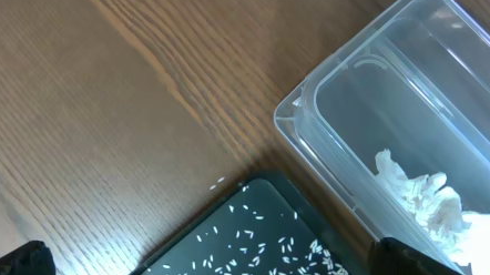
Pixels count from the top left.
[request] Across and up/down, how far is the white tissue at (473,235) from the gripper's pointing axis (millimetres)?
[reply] Right 222 millimeters, then down 136 millimeters
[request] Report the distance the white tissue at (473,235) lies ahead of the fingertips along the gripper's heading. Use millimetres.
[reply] Around 159 millimeters
